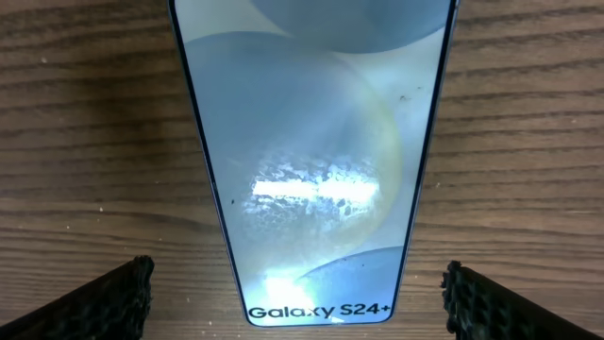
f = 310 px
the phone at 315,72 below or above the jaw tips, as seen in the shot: above
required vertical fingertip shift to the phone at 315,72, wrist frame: up: 5.9 cm
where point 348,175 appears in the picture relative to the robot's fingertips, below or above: above
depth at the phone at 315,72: 8.8 cm
